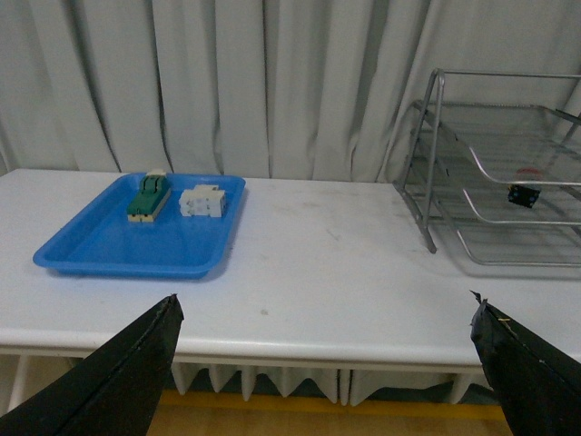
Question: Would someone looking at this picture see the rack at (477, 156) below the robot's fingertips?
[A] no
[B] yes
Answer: A

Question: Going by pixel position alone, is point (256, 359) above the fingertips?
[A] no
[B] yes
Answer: A

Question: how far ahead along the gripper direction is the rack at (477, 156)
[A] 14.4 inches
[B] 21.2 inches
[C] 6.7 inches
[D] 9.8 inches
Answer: A

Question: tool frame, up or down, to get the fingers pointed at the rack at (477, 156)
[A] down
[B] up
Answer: A

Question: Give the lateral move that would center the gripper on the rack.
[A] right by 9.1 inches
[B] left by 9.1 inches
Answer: A

